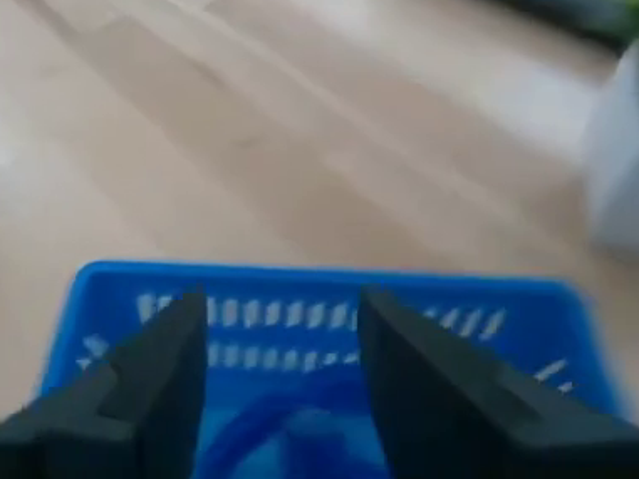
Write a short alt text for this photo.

A blurry view of dark gripper fingers over a blue plastic basket on a light wooden surface.

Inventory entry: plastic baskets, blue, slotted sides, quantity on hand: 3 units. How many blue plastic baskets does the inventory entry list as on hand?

The entry lists 3 units on hand.

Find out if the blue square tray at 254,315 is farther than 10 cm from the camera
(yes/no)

yes

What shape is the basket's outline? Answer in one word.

Rectangular

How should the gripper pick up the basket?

Grip it firmly by the rim and lift it slowly, keeping it level so nothing inside slides or spills.

